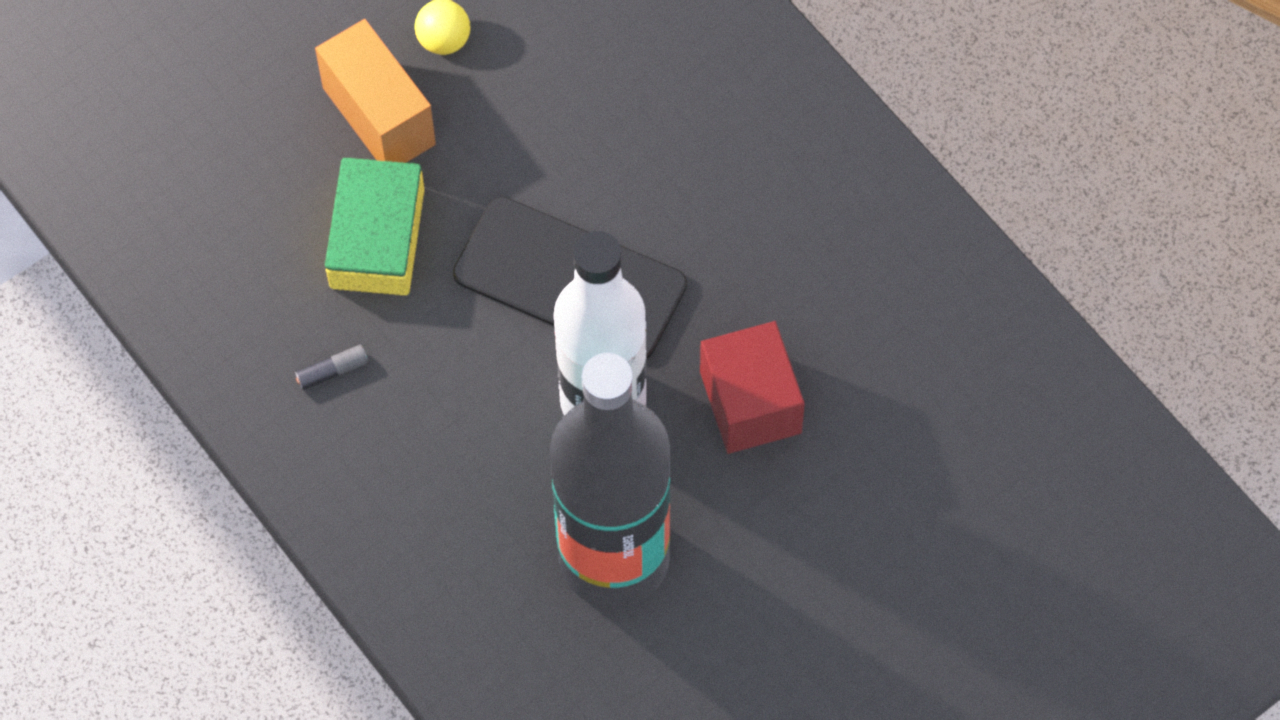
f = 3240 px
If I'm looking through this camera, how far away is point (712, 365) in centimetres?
~222 cm
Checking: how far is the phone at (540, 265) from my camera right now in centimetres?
~231 cm
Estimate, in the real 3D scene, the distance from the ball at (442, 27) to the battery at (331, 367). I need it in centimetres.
~27 cm
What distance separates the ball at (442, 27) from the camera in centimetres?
~235 cm
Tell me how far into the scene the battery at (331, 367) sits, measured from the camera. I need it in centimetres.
~227 cm
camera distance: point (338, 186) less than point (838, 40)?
Yes
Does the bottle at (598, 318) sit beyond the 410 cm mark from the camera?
No
